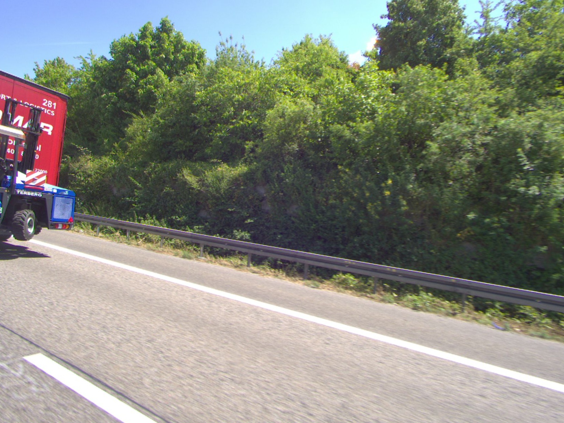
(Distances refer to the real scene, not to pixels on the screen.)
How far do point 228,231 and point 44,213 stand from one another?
7.67m

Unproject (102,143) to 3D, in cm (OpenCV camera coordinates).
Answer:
(-1230, -446, 2330)

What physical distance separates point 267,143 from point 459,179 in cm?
769

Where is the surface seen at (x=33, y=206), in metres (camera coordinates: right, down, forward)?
(-4.89, -0.09, 6.59)

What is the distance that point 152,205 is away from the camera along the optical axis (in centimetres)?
1657

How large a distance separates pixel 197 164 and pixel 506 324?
15.5 metres

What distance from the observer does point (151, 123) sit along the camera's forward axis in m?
19.8

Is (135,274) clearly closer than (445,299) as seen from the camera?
Yes

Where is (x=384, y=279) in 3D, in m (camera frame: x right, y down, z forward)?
(2.50, 1.60, 8.68)

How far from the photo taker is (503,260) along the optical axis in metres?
9.96

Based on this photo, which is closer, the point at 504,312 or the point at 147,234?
the point at 504,312

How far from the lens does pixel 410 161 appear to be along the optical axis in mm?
11955

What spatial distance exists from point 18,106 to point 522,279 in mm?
13101

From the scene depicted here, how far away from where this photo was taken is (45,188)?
6.70 meters

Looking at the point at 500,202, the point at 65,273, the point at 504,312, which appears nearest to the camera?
the point at 65,273

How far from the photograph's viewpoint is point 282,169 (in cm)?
1460

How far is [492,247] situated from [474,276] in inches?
35.8

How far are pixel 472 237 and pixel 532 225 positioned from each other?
1.46 metres

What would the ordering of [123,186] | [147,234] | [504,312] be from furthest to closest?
[123,186] → [147,234] → [504,312]

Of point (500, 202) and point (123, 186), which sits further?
point (123, 186)

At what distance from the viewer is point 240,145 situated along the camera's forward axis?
18.1 metres

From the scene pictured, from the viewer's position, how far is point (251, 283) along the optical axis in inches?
330

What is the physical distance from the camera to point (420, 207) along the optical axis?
11.5 meters
